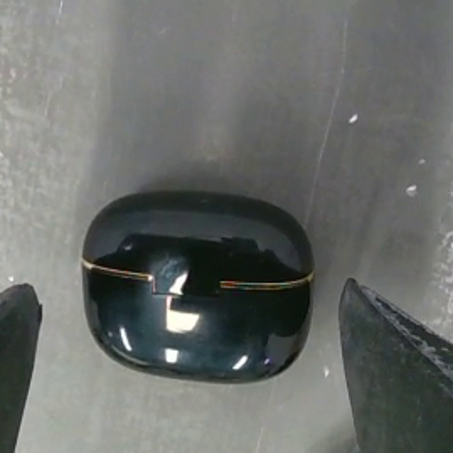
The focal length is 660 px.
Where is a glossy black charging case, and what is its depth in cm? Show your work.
Pixel: (196, 278)
Edges: (85, 287), (310, 287)
Apparent size = 310 − 85 = 225 px
Actual size ≈ 5.2 cm
Depth = focal length × actual size / apparent size = 660 × 5.2 / 225 = 15.3 cm
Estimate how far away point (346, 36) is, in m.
0.143
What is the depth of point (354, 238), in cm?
15.7
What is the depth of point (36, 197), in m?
0.169
